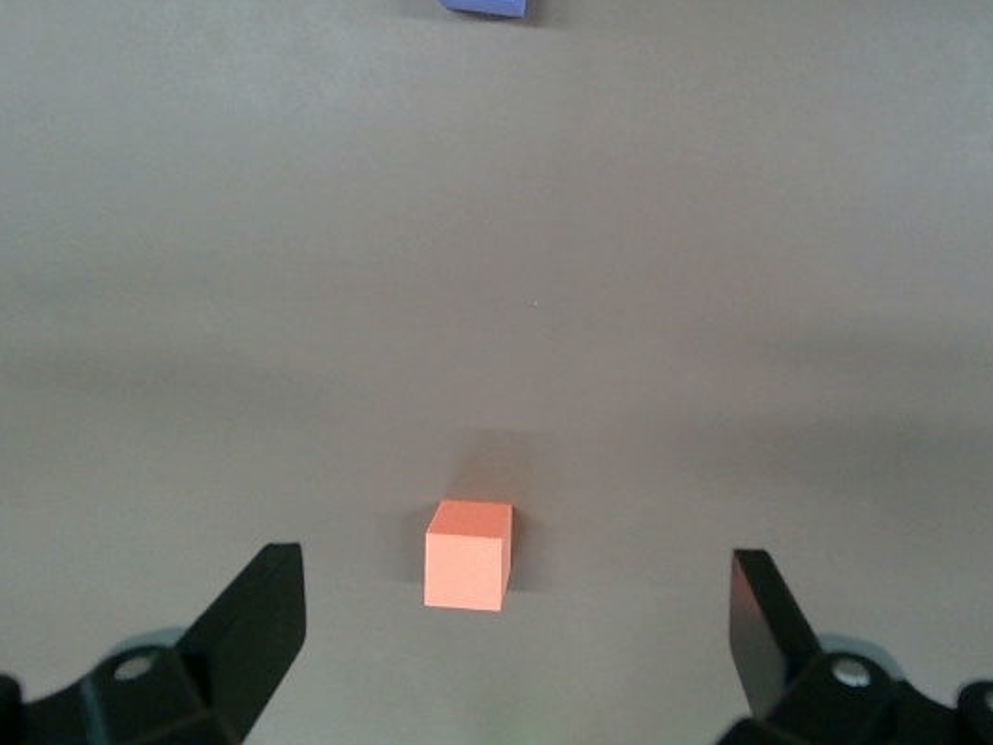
Is the orange block more than 5 in wide, edge to edge? (Y/N)
N
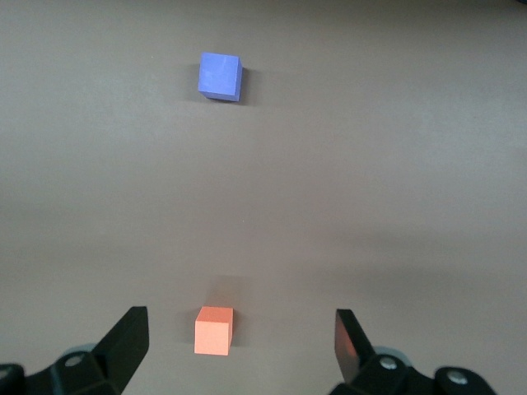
Is the blue block @ (220, 70) more than 1 in wide, edge to edge? (Y/N)
Y
